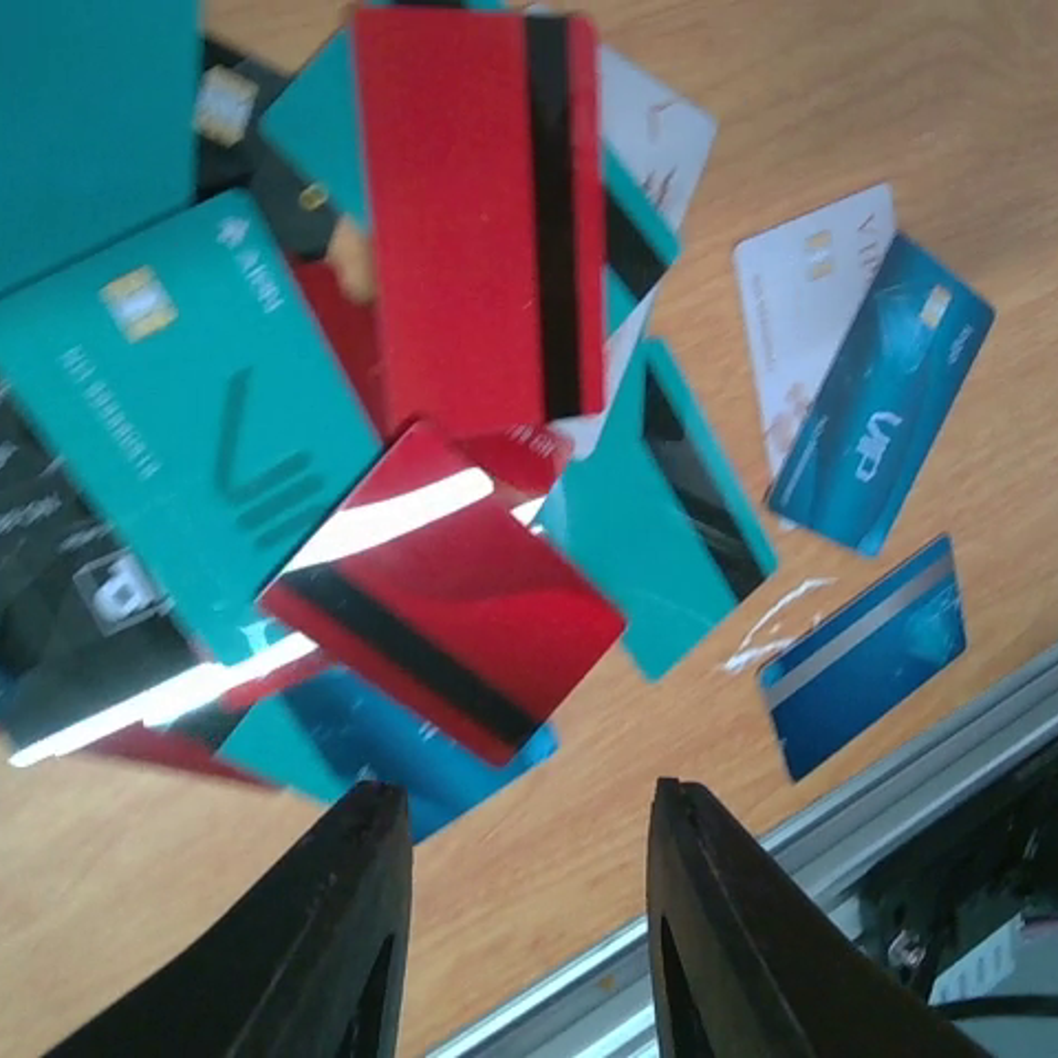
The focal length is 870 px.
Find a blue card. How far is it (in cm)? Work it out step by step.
Pixel: (920, 329)
Opposite edges: (819, 532), (948, 271)
Size in the image = sqrt((948 - 819)^2 + (532 - 271)^2) = 291 px
True size: about 8.5 cm
Depth = focal length * true size / size in the image = 870 * 8.5 / 291 = 25.4 cm
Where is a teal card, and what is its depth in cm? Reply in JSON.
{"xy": [651, 512], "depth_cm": 22.9}
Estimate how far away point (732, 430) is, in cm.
23.4
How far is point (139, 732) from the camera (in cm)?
18.6
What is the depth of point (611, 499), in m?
0.221
